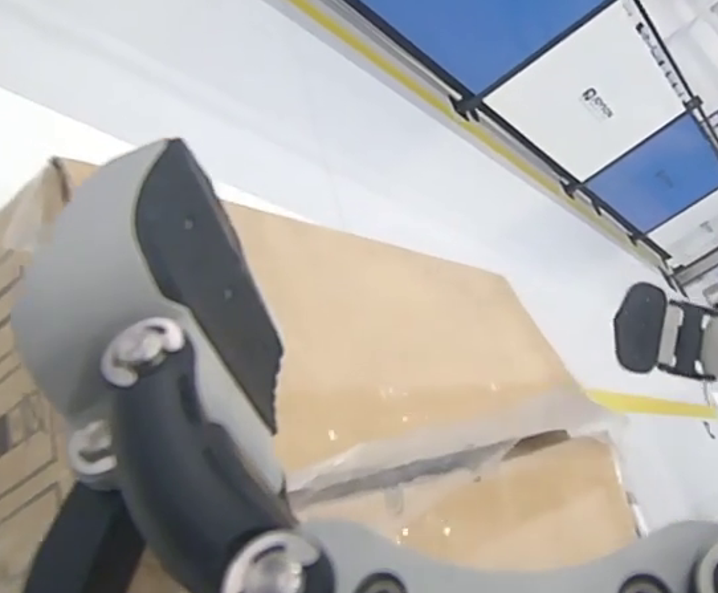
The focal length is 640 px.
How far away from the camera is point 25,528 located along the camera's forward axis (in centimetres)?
19.7

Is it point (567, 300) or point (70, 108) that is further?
point (567, 300)

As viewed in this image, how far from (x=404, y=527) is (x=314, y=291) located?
0.098 m

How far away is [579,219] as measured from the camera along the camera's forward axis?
4.060m

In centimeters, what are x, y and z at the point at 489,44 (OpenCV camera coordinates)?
(62.0, -123.9, 296.1)

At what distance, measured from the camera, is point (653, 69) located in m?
3.287

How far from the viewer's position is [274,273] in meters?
0.268

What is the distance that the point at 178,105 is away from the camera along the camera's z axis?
165.8 centimetres

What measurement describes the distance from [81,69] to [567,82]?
2589mm

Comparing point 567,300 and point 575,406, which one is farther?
point 567,300

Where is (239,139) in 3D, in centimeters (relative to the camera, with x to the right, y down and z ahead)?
(-32.6, -42.3, 177.9)

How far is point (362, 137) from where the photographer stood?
2.326 metres

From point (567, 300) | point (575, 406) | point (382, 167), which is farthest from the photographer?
point (567, 300)

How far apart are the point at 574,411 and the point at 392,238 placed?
1762 millimetres

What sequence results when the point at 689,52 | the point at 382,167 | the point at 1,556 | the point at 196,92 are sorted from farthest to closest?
the point at 689,52 → the point at 382,167 → the point at 196,92 → the point at 1,556

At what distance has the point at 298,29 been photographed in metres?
2.340

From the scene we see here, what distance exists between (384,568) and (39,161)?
42.6cm

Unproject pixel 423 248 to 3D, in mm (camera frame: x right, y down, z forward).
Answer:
(220, -161, 2238)

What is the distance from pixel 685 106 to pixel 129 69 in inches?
130.88

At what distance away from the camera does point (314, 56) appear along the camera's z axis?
7.651 ft

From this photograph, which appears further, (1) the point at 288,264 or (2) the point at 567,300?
(2) the point at 567,300

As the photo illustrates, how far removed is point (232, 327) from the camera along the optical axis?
0.108 metres

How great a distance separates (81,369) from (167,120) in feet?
5.339
